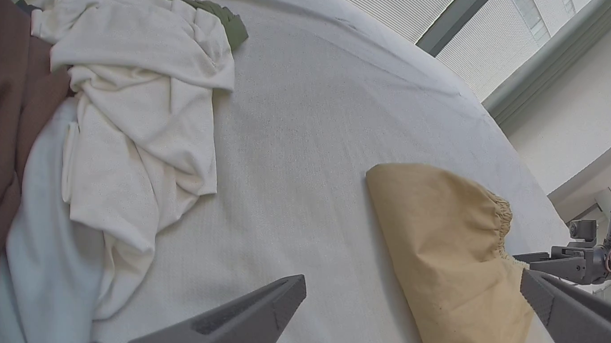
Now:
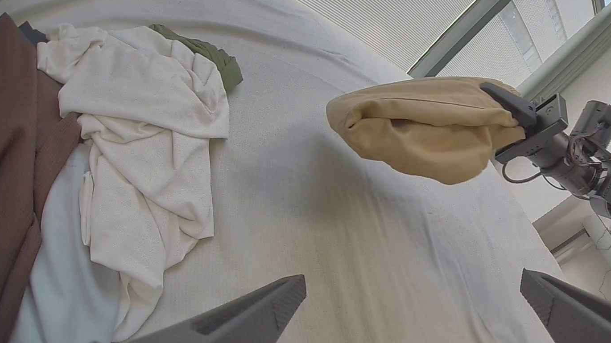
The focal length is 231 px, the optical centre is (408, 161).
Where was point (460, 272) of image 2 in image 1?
hidden
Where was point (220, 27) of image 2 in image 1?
out of view
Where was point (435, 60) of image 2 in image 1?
[441, 34]
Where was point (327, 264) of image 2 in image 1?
[346, 225]
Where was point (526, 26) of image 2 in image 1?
[533, 0]
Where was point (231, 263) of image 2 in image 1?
[237, 223]
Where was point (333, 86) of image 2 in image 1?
[343, 49]
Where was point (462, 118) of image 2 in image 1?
moved
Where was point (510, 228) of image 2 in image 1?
[525, 200]
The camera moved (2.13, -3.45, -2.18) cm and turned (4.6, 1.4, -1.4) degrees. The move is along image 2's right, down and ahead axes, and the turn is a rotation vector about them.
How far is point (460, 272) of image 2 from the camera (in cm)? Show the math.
Same point in image 1: hidden, so can't triangulate
Estimated depth ≈ 38.3 cm
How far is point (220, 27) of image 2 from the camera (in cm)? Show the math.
Same point in image 1: out of view, so can't triangulate
Estimated depth ≈ 31.8 cm
